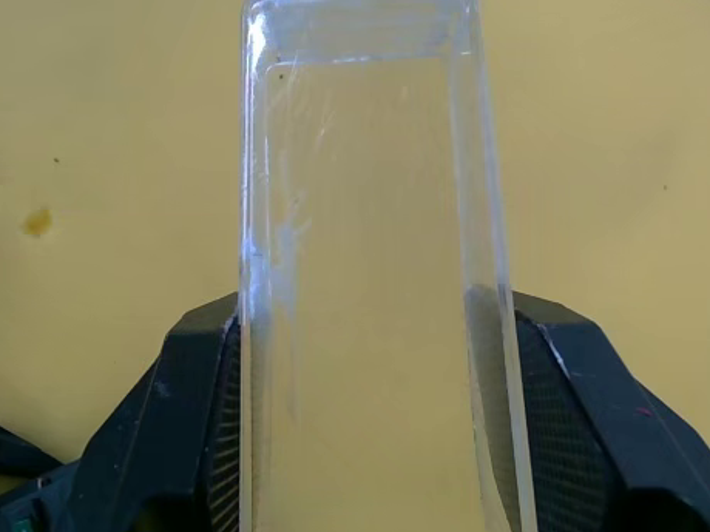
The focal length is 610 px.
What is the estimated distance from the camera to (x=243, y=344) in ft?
0.26

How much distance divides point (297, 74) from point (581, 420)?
0.247ft

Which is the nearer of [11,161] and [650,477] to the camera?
[650,477]

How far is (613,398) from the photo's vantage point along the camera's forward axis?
67mm

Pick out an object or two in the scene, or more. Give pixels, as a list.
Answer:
- clear cover [374,321]

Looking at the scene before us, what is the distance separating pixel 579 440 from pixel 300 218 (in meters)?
0.05

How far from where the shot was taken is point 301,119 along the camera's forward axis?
0.353ft

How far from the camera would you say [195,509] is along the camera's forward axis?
0.06 metres

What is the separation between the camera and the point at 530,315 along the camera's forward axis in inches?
3.20

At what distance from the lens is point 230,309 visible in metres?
0.08

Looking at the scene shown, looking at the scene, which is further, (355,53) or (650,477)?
(355,53)

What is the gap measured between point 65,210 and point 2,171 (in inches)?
1.46

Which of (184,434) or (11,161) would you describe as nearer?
(184,434)

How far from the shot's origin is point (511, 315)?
0.08 m

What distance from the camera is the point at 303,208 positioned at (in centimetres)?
10.1

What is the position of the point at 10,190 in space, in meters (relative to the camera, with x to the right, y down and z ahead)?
(-0.144, -0.032, 0.242)

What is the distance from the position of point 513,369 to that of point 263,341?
0.117 ft

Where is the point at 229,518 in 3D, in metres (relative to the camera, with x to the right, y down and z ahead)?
(-0.014, 0.028, 0.066)
